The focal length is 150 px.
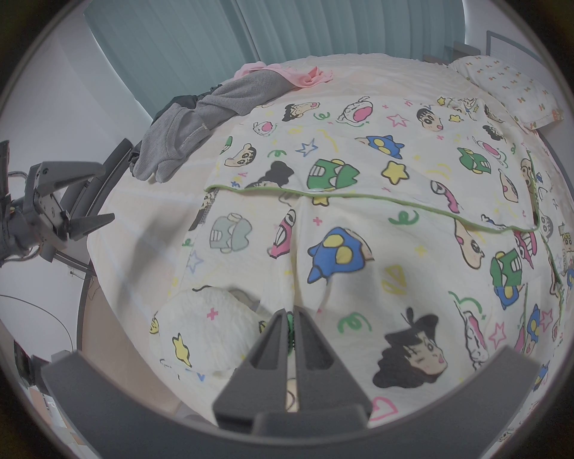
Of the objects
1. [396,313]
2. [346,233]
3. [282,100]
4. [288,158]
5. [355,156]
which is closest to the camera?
[396,313]

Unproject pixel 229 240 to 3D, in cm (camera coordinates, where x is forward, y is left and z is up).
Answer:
(14.3, 5.6, -1.1)

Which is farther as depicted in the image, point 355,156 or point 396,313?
point 355,156

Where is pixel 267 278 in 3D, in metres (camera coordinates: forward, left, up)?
(0.110, 0.014, -0.036)

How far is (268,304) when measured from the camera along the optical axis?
9.6cm

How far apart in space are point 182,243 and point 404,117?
0.308 metres

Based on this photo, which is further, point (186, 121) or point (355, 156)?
point (186, 121)

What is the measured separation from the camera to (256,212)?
0.495 feet

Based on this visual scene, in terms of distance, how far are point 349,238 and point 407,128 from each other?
0.164 metres

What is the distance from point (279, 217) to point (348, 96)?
0.207m

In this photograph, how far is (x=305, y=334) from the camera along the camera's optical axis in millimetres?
64

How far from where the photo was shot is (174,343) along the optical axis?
0.073m

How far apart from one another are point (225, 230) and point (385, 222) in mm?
140

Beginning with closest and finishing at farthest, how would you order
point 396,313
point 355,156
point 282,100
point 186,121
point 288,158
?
point 396,313, point 355,156, point 288,158, point 186,121, point 282,100

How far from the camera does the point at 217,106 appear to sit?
11.23 inches

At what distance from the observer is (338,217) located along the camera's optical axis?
11.2 centimetres

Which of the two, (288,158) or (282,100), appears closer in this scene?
(288,158)

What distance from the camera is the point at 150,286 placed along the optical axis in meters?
0.143

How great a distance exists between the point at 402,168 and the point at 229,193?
7.04 inches

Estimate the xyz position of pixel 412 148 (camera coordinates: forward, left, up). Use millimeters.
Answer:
(129, -136, 89)

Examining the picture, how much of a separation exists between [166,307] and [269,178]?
146 millimetres

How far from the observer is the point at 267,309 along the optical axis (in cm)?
9.6

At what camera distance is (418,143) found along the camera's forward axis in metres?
0.126
